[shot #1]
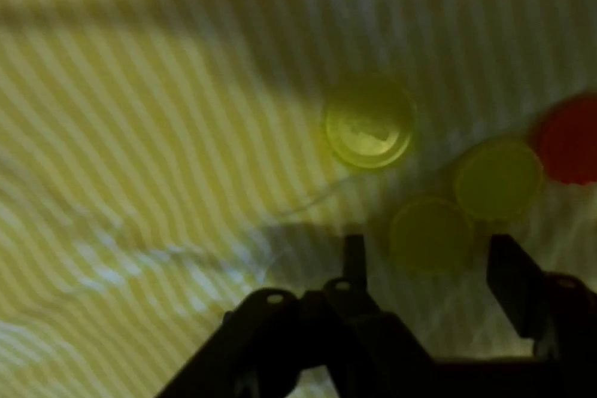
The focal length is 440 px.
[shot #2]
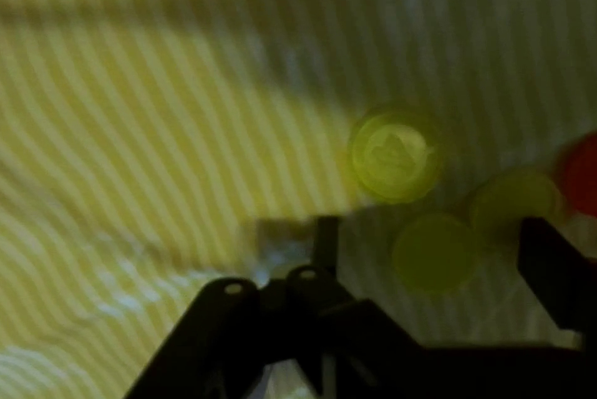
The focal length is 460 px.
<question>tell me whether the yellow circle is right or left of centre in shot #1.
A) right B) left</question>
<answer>A</answer>
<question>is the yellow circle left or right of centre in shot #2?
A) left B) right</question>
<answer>B</answer>
